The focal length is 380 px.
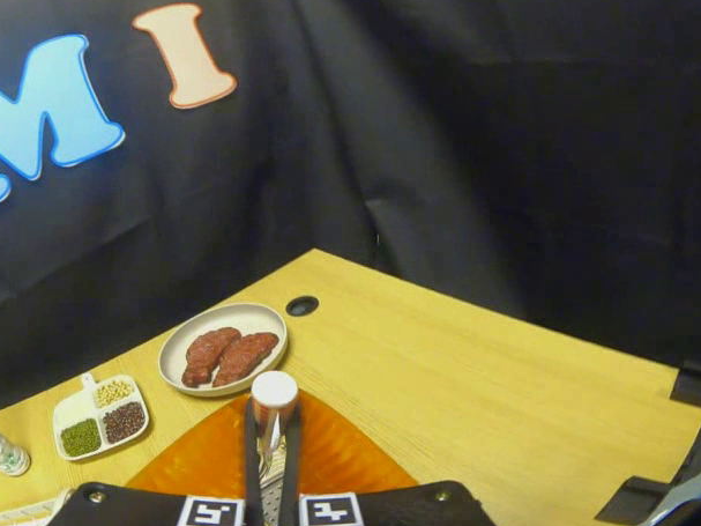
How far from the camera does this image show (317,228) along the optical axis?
98.2 cm

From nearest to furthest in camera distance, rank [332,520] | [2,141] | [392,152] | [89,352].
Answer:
[332,520] < [2,141] < [89,352] < [392,152]

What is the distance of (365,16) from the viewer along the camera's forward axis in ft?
2.396

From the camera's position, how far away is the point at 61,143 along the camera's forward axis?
515 millimetres

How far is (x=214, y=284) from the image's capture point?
0.793 metres

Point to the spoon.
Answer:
(273,419)

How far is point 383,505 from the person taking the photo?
0.069 metres

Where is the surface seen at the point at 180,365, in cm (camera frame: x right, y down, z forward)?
(-23.8, 17.4, 48.8)

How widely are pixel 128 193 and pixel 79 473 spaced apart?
0.579m

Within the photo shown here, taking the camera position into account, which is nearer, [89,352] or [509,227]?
[89,352]

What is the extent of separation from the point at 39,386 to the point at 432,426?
714 millimetres

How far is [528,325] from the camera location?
0.456 metres

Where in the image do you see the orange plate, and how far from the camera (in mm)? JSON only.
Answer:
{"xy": [204, 459], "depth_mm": 90}

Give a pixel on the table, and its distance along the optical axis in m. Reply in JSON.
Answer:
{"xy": [476, 395], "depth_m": 0.383}

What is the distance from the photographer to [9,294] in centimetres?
47.4

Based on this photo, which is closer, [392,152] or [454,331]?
[454,331]

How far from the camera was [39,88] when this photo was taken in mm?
453

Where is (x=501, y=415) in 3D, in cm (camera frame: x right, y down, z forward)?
(16.8, 18.3, 35.0)

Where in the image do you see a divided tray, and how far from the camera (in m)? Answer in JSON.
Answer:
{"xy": [99, 416], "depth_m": 0.392}

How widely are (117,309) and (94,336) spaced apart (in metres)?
0.083

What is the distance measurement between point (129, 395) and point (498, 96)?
0.875m
